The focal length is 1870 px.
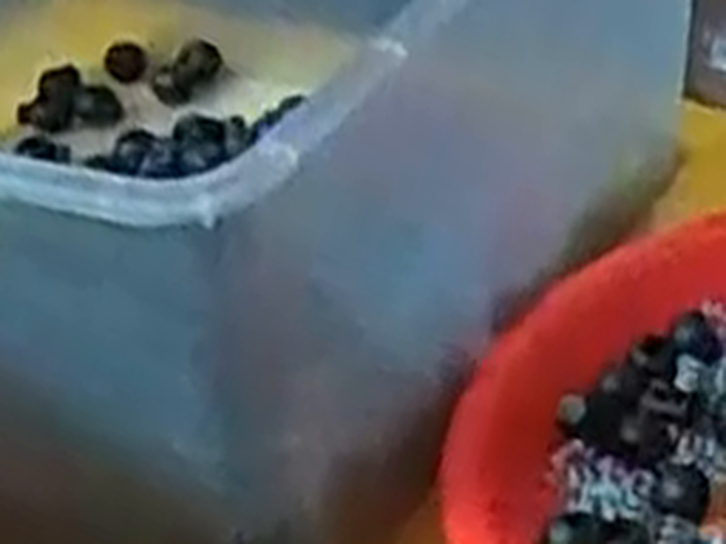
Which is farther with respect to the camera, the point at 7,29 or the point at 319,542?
the point at 7,29

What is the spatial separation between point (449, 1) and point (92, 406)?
14.2 centimetres

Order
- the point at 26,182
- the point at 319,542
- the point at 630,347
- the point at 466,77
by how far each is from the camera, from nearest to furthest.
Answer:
the point at 26,182 → the point at 319,542 → the point at 630,347 → the point at 466,77

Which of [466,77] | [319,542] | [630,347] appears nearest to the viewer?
[319,542]

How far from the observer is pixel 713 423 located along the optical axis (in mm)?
493

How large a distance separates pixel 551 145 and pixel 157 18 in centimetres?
17.0

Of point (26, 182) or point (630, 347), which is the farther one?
point (630, 347)

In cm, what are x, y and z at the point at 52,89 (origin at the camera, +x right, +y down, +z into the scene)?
(-11.5, -6.8, 72.7)

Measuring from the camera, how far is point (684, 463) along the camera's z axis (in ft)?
1.586

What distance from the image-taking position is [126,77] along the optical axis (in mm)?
742

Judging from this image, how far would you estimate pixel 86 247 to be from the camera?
1.303 ft

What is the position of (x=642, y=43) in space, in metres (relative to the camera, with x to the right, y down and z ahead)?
(0.096, -0.079, 0.643)

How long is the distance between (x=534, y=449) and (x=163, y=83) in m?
0.276

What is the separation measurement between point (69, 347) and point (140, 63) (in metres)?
0.333

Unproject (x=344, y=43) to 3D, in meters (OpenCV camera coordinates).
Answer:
(-0.007, -0.090, 0.753)

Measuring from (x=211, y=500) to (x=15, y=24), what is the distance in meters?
0.319

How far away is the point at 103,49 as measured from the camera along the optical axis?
74.2 cm

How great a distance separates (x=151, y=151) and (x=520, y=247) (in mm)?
142

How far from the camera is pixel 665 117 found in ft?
2.189

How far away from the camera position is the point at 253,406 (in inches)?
16.61

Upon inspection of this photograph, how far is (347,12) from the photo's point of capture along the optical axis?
748mm

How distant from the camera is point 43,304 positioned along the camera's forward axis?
16.36 inches

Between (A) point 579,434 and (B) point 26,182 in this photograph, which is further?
(A) point 579,434
